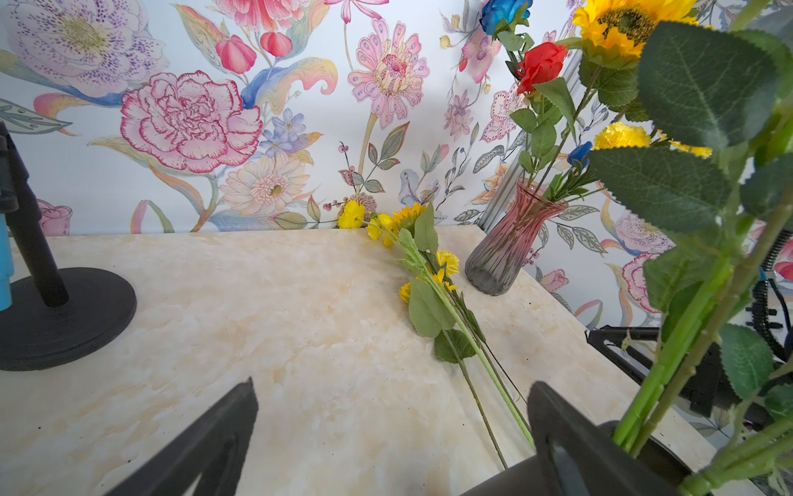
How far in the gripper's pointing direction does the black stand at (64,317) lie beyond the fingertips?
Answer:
148 mm
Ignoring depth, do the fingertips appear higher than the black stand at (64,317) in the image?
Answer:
no
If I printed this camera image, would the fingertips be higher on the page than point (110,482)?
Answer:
yes
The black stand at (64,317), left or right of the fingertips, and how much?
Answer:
left by 321 mm
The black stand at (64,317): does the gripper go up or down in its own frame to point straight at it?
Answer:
down
